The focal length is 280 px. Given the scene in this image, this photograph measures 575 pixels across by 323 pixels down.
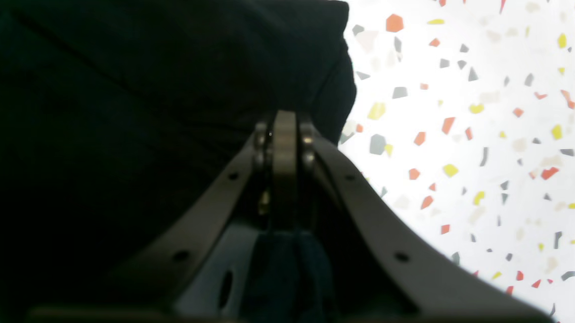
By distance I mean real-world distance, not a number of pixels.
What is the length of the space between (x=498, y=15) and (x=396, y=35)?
0.279 ft

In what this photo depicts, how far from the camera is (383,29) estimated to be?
183 millimetres

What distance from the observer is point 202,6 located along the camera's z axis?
148mm

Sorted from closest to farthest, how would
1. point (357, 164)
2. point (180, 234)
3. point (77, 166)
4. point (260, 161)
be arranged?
point (180, 234) → point (260, 161) → point (77, 166) → point (357, 164)

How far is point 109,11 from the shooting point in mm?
141

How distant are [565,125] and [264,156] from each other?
0.263m

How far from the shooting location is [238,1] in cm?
15.2

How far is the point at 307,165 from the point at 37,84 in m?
0.147

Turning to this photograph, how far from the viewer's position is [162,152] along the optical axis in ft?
0.507

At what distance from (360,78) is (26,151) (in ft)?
0.638

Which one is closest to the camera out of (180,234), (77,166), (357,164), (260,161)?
(180,234)

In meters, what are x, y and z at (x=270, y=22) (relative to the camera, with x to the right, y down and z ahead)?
(-0.010, -0.078, 0.155)

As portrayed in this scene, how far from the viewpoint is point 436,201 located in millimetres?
203

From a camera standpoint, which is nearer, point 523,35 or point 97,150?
point 97,150

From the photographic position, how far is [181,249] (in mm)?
59

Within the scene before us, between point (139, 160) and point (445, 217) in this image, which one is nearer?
point (139, 160)

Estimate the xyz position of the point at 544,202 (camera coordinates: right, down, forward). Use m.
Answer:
(0.209, 0.034, 0.221)

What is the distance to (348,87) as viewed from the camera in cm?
17.6

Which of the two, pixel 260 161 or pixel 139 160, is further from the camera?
pixel 139 160

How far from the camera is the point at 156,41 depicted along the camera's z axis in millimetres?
147

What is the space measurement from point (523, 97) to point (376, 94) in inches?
4.83

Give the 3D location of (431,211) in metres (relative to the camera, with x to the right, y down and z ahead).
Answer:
(0.106, 0.036, 0.203)

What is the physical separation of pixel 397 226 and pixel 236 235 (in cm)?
4.1
